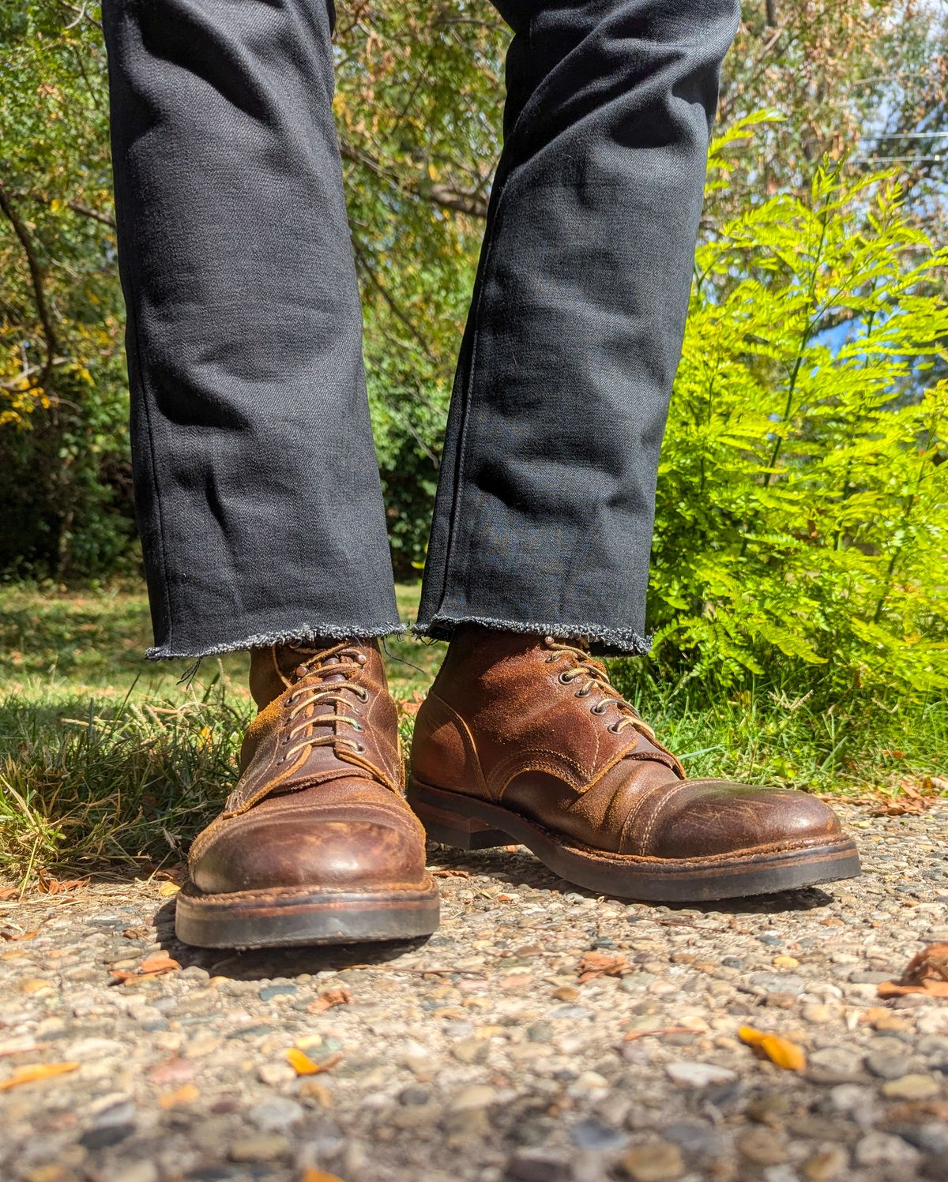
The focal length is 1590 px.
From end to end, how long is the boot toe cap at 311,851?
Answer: 9.3 cm
